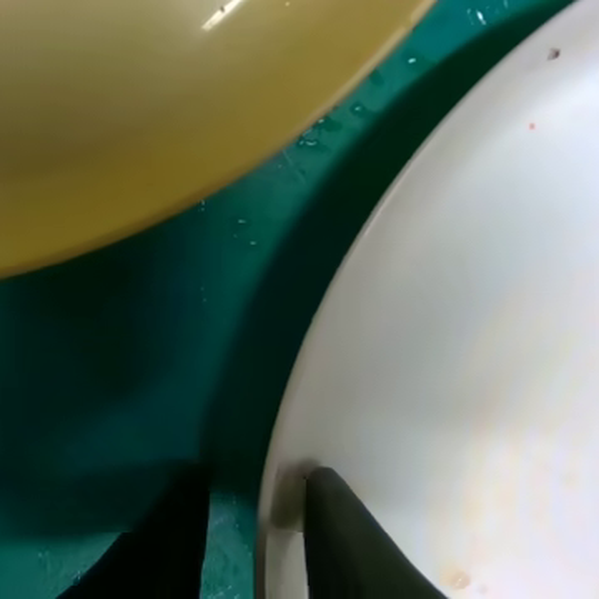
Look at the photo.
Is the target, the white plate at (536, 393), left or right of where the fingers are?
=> Right.
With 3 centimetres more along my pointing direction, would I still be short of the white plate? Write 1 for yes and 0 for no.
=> 0
